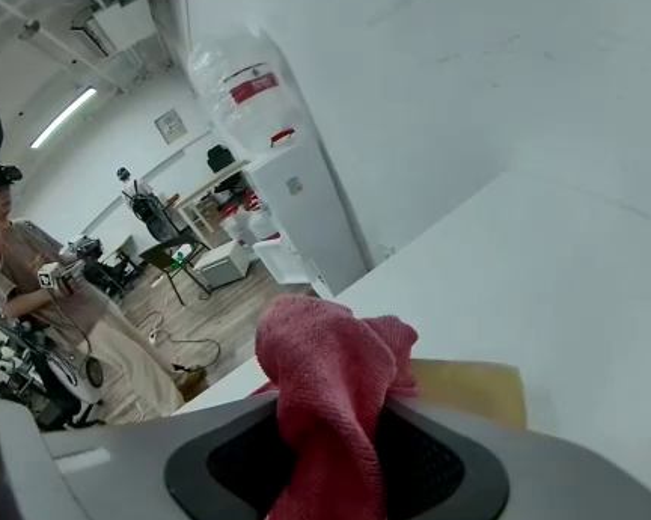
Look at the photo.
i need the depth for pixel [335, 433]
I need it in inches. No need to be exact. 3
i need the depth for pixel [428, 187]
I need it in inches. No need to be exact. 19
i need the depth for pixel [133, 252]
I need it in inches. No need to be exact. 149
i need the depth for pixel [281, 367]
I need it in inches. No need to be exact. 3
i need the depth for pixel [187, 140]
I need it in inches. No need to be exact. 142
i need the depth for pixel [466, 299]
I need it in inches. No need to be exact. 7
